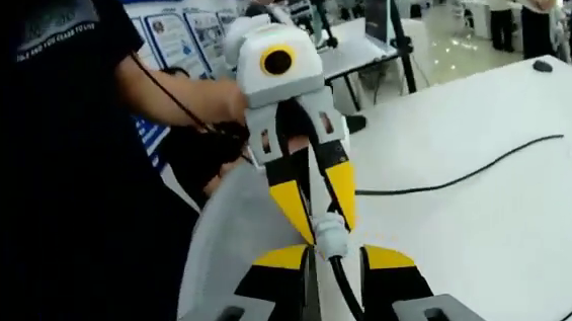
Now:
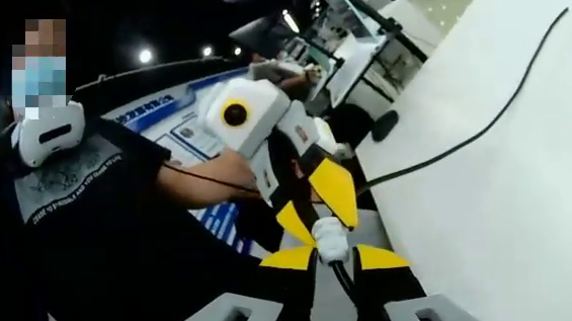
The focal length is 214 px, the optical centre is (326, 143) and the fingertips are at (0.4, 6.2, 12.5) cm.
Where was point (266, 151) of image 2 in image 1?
[273, 113]
